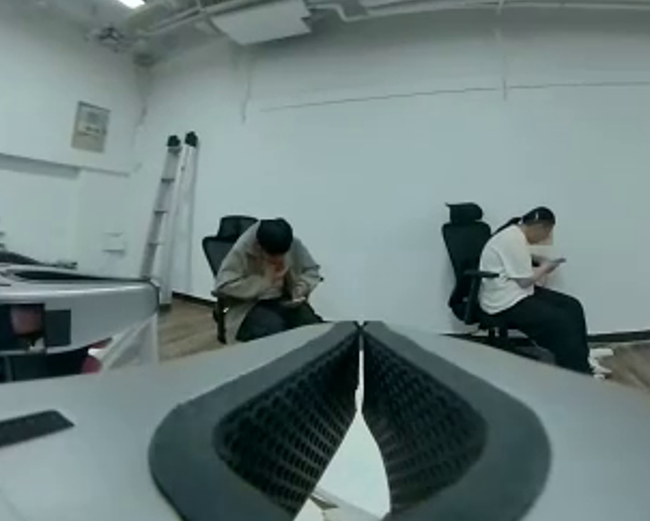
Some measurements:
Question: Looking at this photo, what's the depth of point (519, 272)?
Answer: Somewhere near 1816 mm.

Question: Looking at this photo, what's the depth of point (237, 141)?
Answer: Somewhere near 3067 mm.

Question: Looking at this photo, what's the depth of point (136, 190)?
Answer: Somewhere near 3680 mm.

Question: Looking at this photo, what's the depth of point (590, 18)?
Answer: Somewhere near 1664 mm.

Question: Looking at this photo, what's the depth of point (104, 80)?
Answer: Somewhere near 3056 mm.

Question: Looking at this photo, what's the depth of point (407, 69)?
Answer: Somewhere near 2362 mm.

